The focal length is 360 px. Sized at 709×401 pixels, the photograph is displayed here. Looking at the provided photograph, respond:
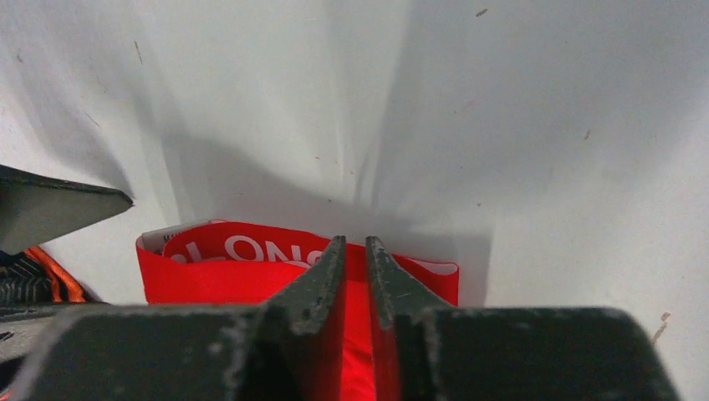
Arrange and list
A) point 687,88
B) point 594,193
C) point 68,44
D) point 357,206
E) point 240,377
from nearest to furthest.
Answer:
point 240,377 < point 687,88 < point 594,193 < point 357,206 < point 68,44

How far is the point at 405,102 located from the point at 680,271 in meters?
0.104

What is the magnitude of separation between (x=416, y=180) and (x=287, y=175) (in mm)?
60

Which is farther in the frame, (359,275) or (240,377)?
(359,275)

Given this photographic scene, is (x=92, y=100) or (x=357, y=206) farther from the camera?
(x=92, y=100)

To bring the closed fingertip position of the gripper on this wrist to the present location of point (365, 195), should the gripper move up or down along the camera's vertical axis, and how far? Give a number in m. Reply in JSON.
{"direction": "up", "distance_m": 0.020}

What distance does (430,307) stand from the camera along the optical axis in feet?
0.254

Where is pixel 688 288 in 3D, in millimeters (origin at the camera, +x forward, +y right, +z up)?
(114, 106, -28)

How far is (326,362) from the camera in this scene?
0.232 feet

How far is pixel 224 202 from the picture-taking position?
0.190 m

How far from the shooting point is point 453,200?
13.4 cm

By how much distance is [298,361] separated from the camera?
5.1 centimetres

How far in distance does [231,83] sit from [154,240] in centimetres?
8.8

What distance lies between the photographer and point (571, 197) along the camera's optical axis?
0.382ft

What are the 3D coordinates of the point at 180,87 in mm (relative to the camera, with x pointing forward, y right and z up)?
(166, -83, 53)

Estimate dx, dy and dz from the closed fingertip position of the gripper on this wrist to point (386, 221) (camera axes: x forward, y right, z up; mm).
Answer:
(2, 13, 9)

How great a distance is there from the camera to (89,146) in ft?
0.721

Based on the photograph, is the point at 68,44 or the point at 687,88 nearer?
the point at 687,88

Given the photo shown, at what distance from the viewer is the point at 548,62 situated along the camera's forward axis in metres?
0.103

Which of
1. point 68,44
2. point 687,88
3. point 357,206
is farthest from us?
point 68,44

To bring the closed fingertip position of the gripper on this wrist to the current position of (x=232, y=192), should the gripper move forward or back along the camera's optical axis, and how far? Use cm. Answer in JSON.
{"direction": "forward", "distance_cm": 3.4}

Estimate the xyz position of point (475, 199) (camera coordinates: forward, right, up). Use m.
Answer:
(0.131, 0.043, 0.001)

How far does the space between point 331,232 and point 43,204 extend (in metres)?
0.169

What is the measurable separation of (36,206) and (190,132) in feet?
0.351

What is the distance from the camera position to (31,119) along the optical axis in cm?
23.5

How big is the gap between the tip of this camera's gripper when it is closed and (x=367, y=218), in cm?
1.2

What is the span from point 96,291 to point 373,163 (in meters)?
0.309
